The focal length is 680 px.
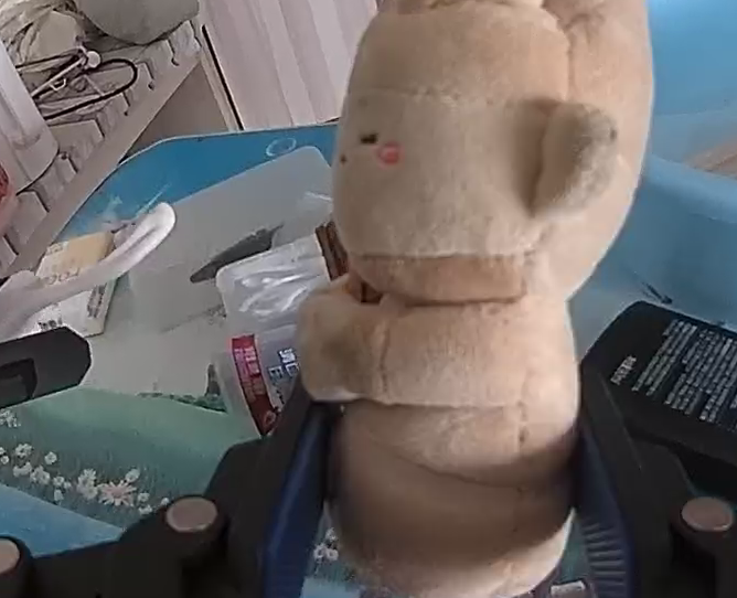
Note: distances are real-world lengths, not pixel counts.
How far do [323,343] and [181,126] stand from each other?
1.163 meters

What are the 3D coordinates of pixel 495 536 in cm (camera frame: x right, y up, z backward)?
(1.8, -3.7, -9.8)

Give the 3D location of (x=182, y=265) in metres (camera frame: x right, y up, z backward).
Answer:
(-0.085, 0.014, -0.300)

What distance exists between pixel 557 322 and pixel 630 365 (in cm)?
12.3

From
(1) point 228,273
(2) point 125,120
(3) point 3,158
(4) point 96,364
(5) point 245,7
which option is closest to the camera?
(1) point 228,273

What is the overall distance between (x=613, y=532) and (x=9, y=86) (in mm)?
749

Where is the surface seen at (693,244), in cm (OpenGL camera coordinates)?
(10.1, 1.5, -19.4)

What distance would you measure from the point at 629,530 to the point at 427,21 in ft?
0.230

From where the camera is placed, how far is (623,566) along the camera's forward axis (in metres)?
0.073

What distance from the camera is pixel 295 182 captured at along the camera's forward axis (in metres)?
0.324

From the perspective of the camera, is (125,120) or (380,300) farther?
(125,120)

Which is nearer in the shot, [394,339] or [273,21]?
[394,339]

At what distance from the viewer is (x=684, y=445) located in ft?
0.587

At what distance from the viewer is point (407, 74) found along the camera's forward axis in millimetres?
85

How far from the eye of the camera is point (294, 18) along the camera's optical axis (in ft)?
3.590

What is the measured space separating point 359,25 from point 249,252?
945 mm

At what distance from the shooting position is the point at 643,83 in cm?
8.7

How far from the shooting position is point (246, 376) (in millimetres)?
239

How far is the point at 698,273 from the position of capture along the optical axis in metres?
0.208

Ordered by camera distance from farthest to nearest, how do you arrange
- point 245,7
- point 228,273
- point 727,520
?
point 245,7 → point 228,273 → point 727,520

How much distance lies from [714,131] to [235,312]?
0.772ft

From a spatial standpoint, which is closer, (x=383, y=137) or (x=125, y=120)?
(x=383, y=137)

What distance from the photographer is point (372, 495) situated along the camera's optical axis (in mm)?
100
